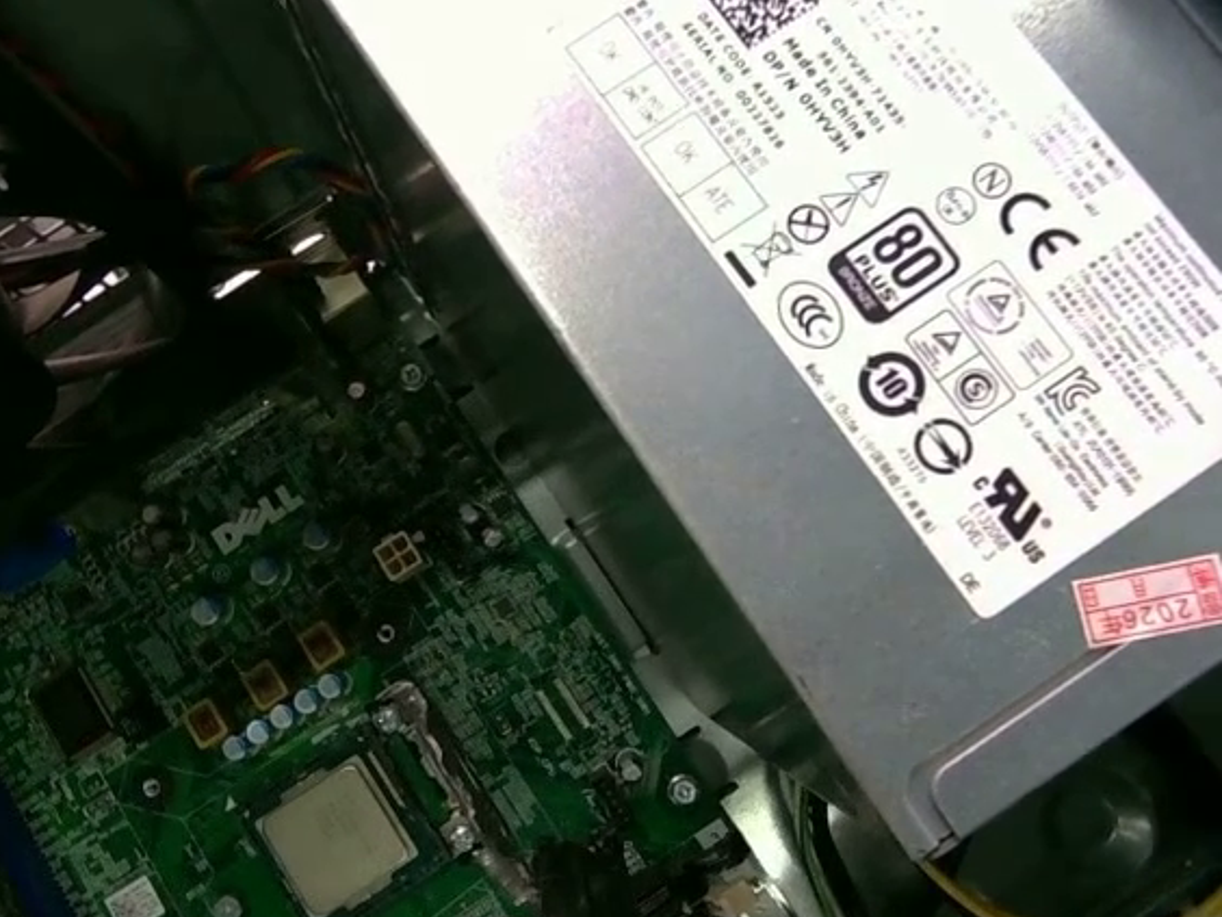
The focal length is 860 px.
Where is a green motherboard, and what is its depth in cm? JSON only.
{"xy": [291, 718], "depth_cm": 22.0}
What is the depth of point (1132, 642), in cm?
8.5
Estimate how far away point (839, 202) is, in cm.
9.2
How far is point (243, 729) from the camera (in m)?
0.23
